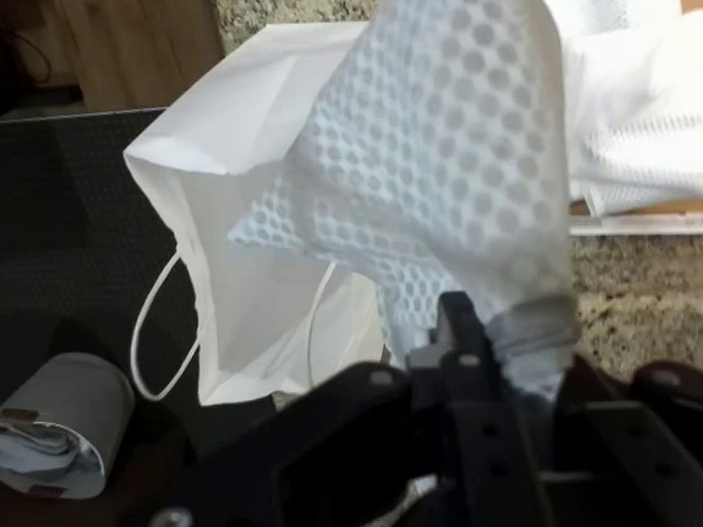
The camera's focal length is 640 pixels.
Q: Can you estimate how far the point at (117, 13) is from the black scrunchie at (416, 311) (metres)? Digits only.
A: Not visible
Q: Of the point at (180, 391) and the point at (646, 112), which is a longer way from the camera?
A: point at (180, 391)
Q: What distance is the held cloth at (452, 130) from the camera at (metres)? Digits only.
A: 0.141
Q: Estimate, in the real 3D scene, the distance from the point at (620, 320) to the point at (648, 224). Give it in metres. Digits only.
A: 0.123
Q: Is the bin at (58, 427) farther from the camera than the point at (540, 342)? (yes/no)
A: Yes
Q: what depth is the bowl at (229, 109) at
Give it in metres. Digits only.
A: No bowl visible
